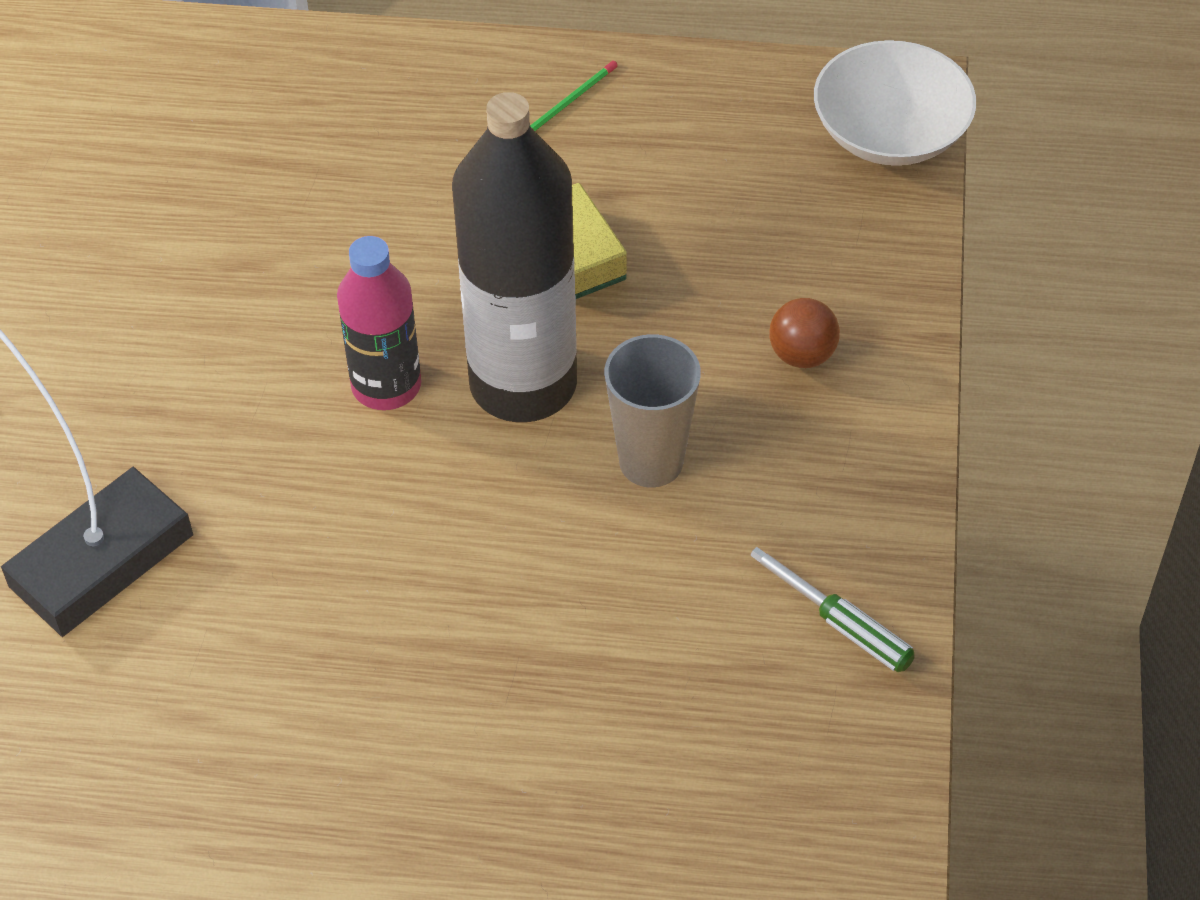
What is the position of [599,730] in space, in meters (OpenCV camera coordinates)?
(0.000, 0.205, 1.721)

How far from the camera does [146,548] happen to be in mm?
1786

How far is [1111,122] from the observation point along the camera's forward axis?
132.55 inches

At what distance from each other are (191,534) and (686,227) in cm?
50.1

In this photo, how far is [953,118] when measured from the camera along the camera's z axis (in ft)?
6.75

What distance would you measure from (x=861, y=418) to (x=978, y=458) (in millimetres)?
1165

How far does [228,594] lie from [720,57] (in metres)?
0.69

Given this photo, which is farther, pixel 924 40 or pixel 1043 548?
pixel 924 40

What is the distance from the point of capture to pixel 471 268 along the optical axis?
5.764 feet

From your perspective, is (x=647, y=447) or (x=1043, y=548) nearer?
(x=647, y=447)

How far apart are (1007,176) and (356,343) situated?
168.4 centimetres

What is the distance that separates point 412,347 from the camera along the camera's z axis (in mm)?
1859

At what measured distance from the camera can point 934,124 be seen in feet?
6.79

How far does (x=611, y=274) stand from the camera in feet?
6.43

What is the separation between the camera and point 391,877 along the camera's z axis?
165.3 cm

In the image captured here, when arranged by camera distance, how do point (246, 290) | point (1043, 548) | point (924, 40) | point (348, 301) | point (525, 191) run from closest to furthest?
1. point (525, 191)
2. point (348, 301)
3. point (246, 290)
4. point (1043, 548)
5. point (924, 40)

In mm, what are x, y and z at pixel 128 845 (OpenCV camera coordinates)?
(-333, 280, 1670)
